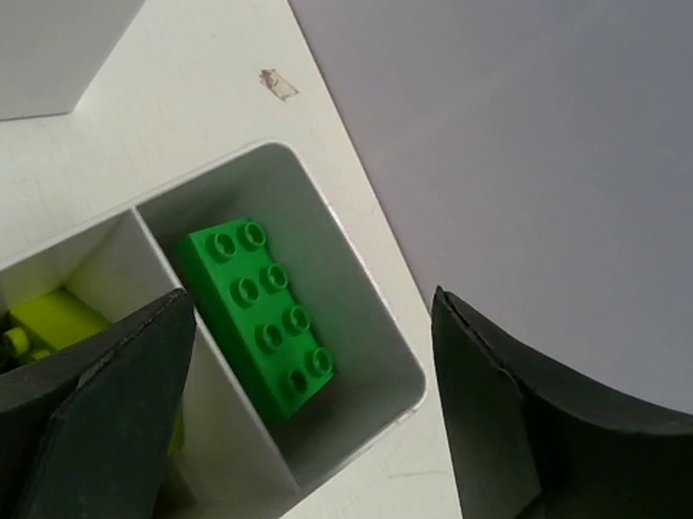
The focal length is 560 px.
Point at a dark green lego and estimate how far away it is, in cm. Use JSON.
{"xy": [259, 326], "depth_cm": 17.2}
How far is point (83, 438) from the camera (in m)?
0.086
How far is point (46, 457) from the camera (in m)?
0.075
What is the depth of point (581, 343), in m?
0.339
